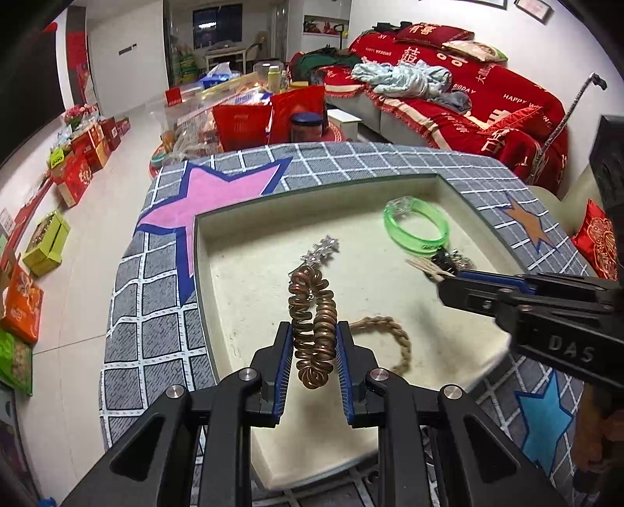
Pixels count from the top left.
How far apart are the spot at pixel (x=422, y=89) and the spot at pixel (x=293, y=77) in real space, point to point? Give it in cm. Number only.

169.2

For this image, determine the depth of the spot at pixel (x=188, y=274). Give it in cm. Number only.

19.4

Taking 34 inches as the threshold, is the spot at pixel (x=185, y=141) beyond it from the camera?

nope

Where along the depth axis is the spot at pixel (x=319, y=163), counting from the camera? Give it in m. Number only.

0.326

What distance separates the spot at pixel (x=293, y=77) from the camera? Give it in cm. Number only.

206.8

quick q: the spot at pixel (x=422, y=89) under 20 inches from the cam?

nope

